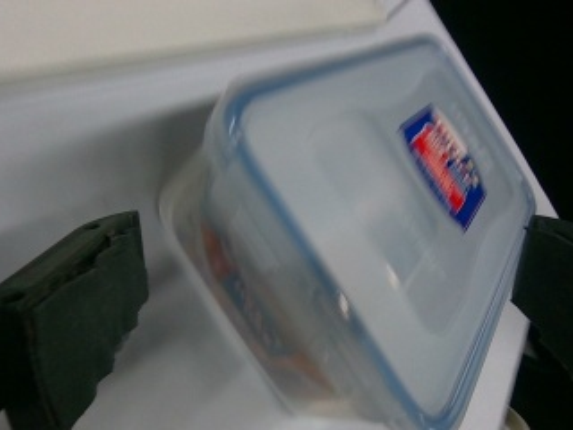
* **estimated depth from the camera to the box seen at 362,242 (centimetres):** 12.4
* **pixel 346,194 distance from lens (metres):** 0.127
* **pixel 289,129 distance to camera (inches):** 4.8
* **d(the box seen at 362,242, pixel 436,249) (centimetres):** 4.1
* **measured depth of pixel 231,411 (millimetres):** 146
